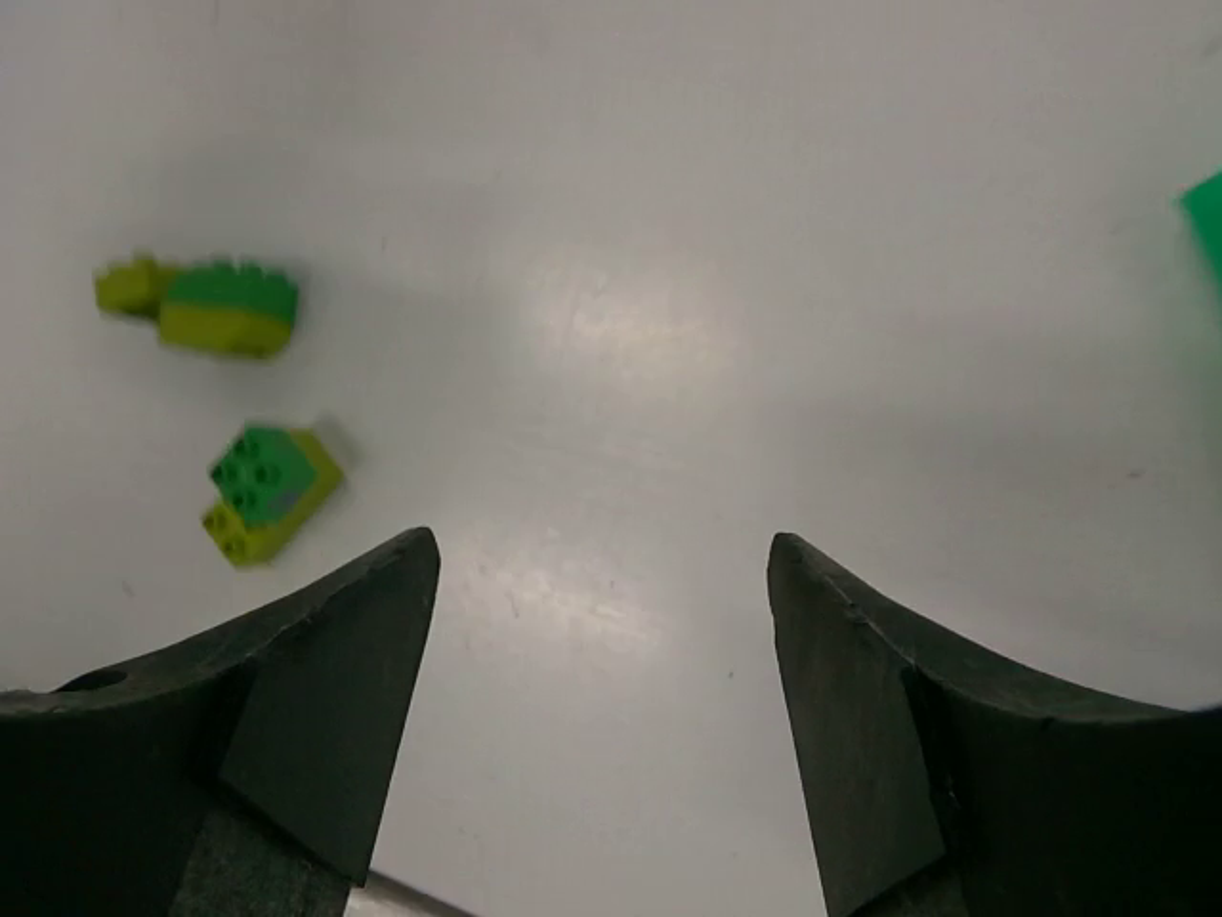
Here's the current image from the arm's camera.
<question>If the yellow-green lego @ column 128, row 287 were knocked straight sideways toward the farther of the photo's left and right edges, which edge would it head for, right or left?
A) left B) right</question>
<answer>B</answer>
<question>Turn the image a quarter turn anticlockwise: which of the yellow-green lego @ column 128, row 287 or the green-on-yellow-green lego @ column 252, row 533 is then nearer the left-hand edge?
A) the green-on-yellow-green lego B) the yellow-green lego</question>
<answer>B</answer>
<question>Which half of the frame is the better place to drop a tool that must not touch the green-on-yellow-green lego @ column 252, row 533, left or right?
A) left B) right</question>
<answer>B</answer>
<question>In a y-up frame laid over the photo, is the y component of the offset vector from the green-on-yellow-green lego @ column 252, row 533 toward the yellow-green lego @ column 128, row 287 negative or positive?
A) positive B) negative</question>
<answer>A</answer>
